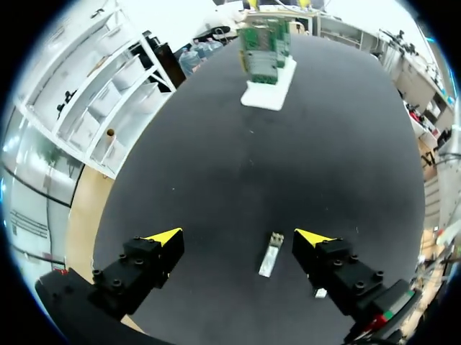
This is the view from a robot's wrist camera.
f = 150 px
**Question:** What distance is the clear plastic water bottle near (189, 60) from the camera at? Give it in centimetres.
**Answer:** ~147.1 cm

